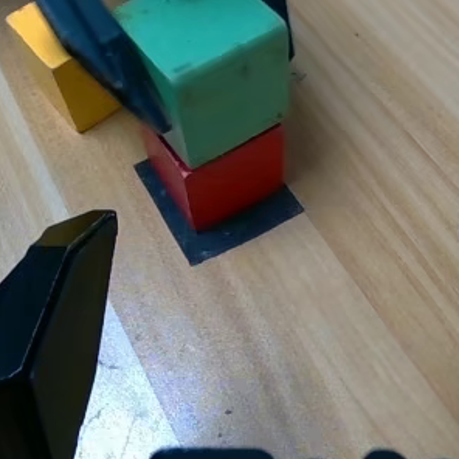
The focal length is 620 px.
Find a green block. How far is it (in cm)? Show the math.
Location: (210, 41)
Endpoints: (157, 85), (286, 32)
Apparent size = sqrt((286 - 157)^2 + (85 - 32)^2) = 139 px
True size: about 4.2 cm
Distance from the camera = focal length * true size / apparent size = 620 * 4.2 / 139 = 18.7 cm
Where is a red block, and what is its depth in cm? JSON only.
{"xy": [210, 193], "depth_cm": 22.0}
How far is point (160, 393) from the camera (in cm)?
20.4
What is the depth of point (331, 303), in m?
0.22
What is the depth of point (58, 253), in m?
0.10
